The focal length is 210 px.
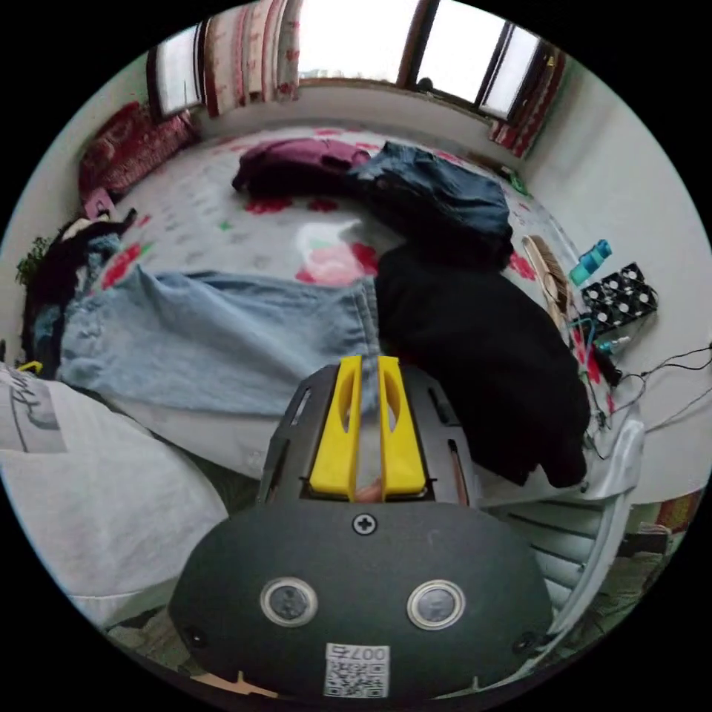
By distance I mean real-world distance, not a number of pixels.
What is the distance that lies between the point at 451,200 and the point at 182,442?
0.61 m

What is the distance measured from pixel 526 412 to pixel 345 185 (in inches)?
22.85

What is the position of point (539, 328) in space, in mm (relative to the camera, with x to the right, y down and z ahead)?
(285, -53, 243)

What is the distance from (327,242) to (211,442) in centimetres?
40.5

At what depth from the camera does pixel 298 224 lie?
0.40 meters

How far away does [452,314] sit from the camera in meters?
0.25

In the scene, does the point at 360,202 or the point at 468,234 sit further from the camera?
the point at 360,202

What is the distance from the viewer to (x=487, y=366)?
221 millimetres

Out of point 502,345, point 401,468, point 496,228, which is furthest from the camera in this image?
point 496,228

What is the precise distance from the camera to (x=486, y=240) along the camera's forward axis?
300 millimetres

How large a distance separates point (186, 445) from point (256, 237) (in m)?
0.41

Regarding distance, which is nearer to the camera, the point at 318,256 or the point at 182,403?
the point at 182,403

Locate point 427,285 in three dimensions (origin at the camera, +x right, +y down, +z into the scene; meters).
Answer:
(0.108, -0.112, 0.282)

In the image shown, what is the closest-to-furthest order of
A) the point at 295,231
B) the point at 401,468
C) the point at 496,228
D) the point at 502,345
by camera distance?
1. the point at 401,468
2. the point at 502,345
3. the point at 496,228
4. the point at 295,231

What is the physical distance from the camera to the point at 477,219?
11.61 inches

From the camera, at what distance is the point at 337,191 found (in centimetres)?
42.8

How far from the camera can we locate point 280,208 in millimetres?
412

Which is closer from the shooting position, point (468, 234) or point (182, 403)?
point (182, 403)

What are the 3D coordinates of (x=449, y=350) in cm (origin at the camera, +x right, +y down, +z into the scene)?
(11.7, -1.5, 23.9)

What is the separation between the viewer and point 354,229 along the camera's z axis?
403 mm

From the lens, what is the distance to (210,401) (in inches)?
9.88

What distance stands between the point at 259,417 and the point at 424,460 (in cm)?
24.9

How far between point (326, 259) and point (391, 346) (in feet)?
0.69
